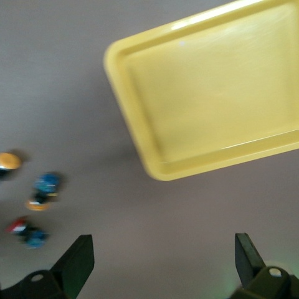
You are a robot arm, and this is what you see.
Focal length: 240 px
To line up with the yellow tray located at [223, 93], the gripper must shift right.
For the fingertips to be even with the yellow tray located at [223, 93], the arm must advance 28.0cm.
